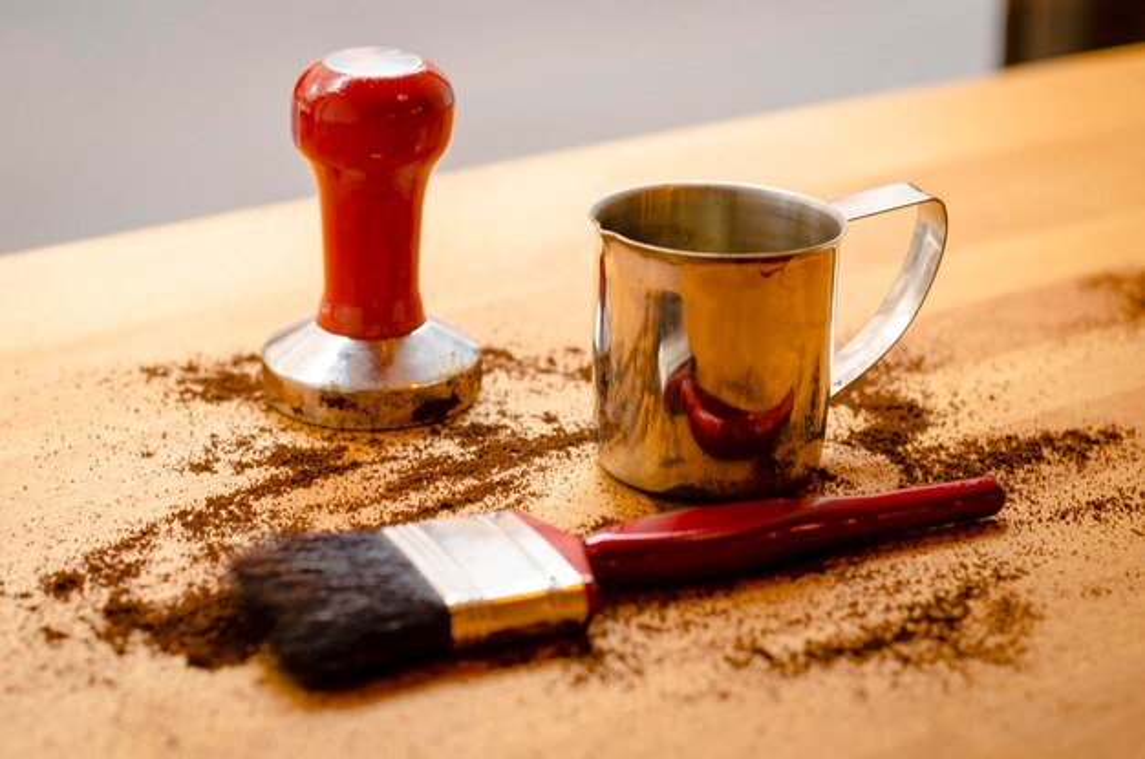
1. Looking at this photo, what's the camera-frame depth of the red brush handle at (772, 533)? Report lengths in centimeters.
approx. 52.1cm
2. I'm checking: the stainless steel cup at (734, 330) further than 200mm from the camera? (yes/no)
yes
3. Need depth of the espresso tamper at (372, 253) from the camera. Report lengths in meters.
approx. 0.600m
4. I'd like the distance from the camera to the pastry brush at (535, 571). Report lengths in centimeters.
approx. 49.5cm
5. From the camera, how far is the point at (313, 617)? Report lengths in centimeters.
approx. 47.4cm
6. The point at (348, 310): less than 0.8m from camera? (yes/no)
yes
